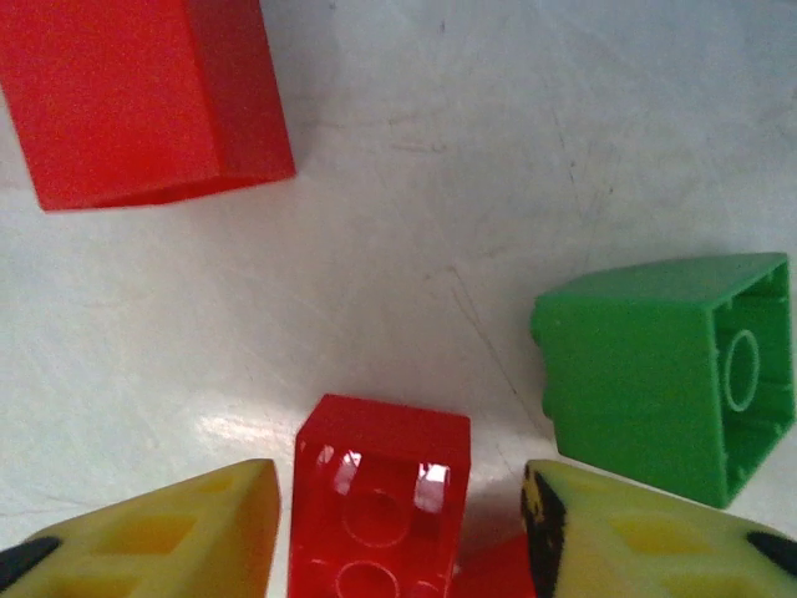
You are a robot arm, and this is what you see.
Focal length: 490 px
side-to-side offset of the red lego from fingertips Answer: 0.4 centimeters to the left
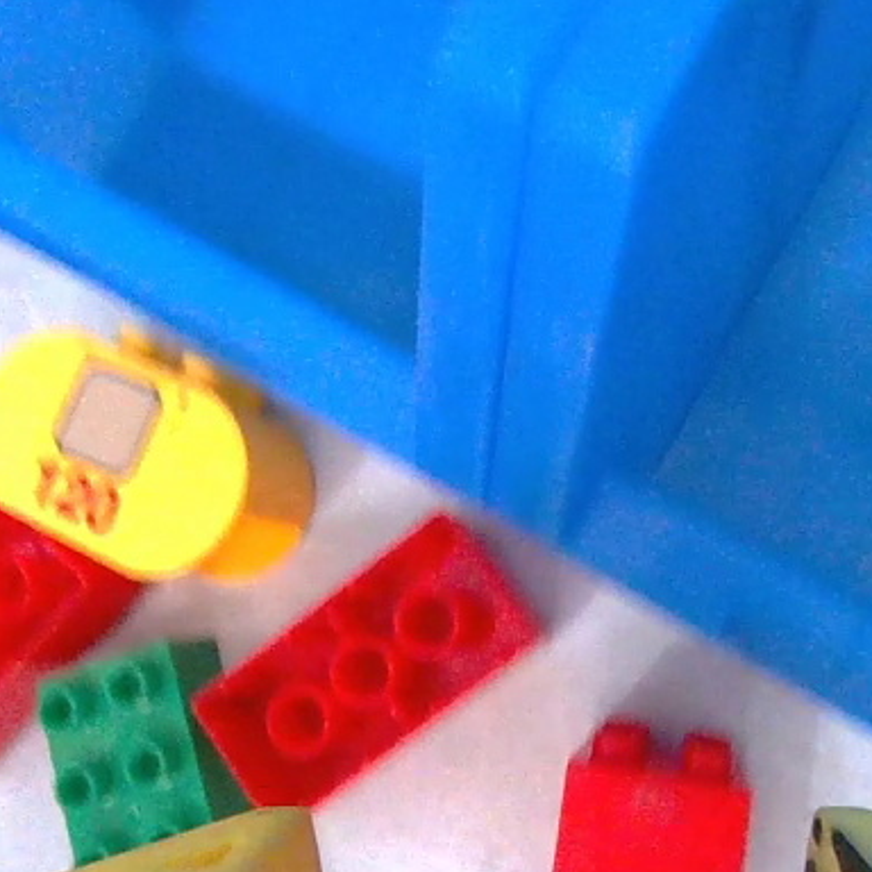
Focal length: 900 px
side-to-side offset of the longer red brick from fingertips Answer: 3.7 centimeters to the left
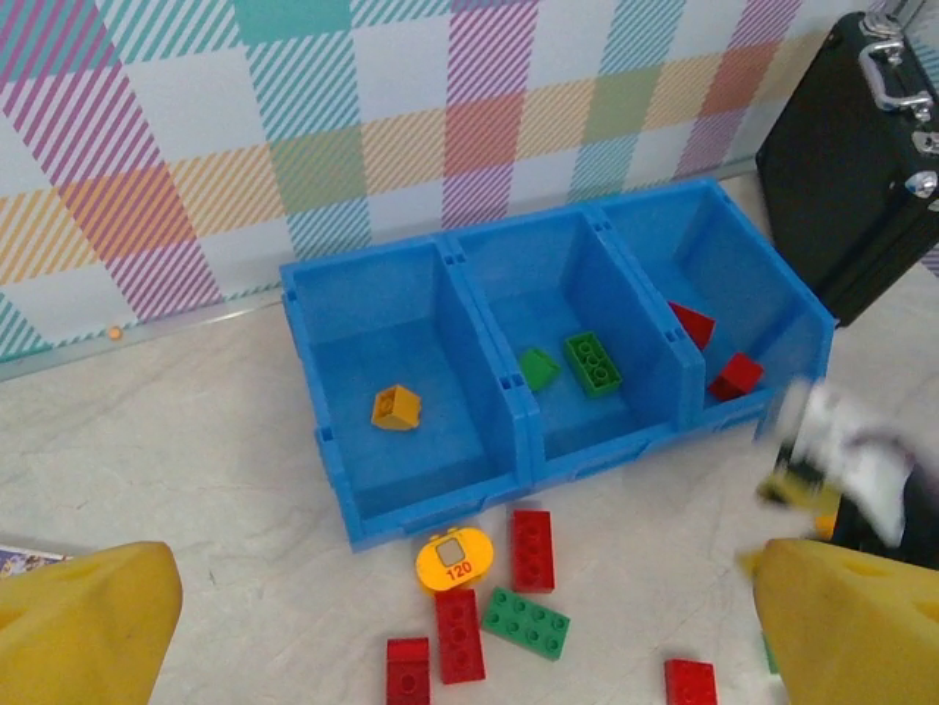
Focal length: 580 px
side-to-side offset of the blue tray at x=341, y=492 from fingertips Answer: 8.7 centimeters to the left
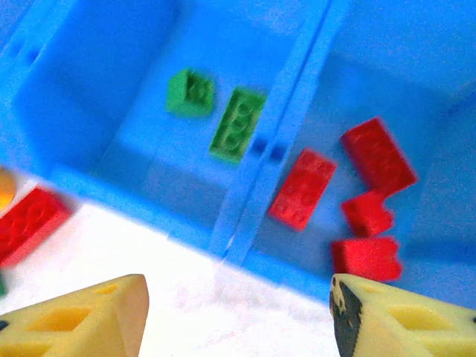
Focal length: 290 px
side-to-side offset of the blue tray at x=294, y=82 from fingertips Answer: 3.2 centimeters to the right
